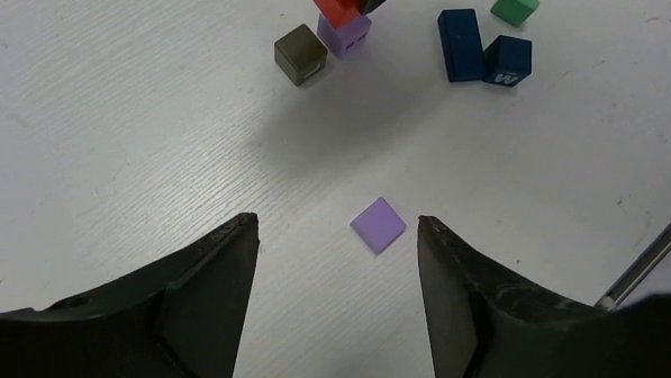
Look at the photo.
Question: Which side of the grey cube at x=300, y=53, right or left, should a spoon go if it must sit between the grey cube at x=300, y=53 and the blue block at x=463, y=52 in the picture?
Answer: right

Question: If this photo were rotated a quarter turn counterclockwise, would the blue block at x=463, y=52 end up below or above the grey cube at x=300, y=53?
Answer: above

